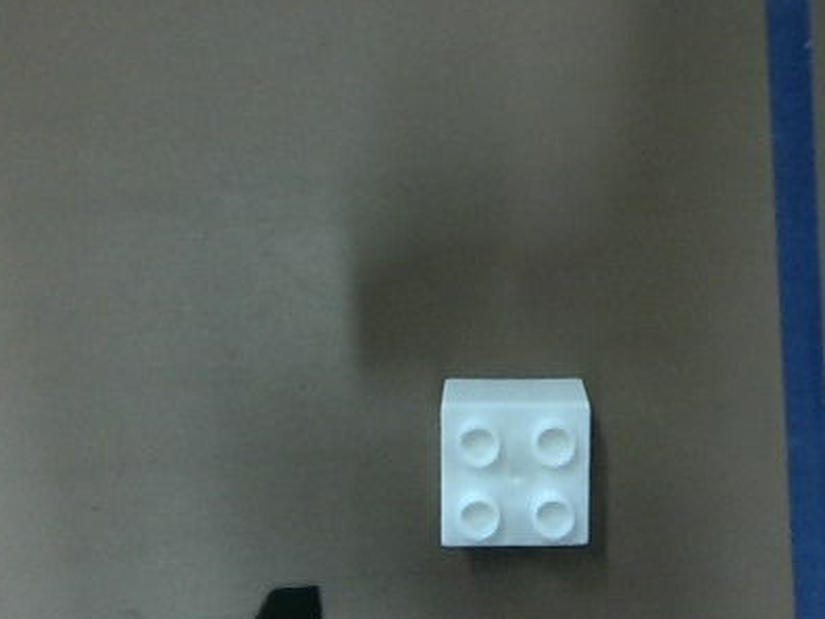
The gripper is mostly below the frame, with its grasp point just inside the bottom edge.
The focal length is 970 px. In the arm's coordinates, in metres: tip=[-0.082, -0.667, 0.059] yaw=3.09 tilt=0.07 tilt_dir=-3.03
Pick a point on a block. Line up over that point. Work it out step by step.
Block: at (515, 434)
Going straight down, the gripper lands at: (591, 493)
Offset right in the picture ≈ -0.016 m
Offset up in the picture ≈ 0.013 m
Picture right, in the arm's axes = (cos(yaw), sin(yaw)) = (cos(3.09), sin(3.09)) = (-0.999, 0.052)
Picture up, in the arm's axes = (-sin(yaw), cos(yaw)) = (-0.052, -0.999)
Move = offset right * picture right + offset up * picture up = -0.016 * (-0.999, 0.052) + 0.013 * (-0.052, -0.999) = (0.015, -0.014) m
Goal = tip + move = (-0.082, -0.667) + (0.015, -0.014) = (-0.067, -0.681) m
Length of the move = sqrt(0.015^2 + (-0.014)^2) = 0.021 m
Lined up already (within 0.02 m)? 0.021 >= 0.02, so no
